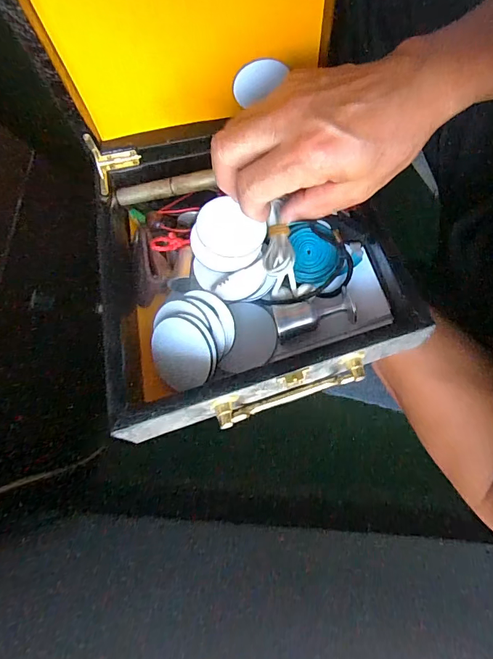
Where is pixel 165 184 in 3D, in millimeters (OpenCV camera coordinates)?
(-62, -122, 310)

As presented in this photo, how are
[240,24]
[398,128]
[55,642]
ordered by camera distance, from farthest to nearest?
[55,642]
[240,24]
[398,128]

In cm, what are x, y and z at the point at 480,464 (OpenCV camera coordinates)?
(17.3, 8.9, 29.9)

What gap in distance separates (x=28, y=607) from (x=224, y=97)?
1.432ft

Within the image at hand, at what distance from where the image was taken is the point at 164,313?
28.7 centimetres

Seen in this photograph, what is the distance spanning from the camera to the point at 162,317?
0.287 meters

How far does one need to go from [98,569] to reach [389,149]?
43.3cm

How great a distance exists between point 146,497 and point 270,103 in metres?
0.412

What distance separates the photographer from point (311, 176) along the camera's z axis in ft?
0.681

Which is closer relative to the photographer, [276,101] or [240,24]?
[276,101]

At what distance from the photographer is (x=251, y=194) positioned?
0.227m

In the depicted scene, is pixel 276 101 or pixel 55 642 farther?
pixel 55 642

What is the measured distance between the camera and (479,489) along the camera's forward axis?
1.008ft

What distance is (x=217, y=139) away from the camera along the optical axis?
22.5cm

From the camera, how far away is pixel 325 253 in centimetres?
29.1

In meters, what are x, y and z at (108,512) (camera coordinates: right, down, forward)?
(-0.123, 0.157, 0.486)

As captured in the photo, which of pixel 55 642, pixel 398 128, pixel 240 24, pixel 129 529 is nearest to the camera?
pixel 398 128

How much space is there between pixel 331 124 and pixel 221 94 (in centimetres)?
13.7

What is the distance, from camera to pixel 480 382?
0.296m

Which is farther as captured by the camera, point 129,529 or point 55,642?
point 129,529

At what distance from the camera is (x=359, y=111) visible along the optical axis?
19.1cm

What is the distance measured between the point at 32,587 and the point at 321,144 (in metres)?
0.435

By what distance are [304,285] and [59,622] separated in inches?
12.98
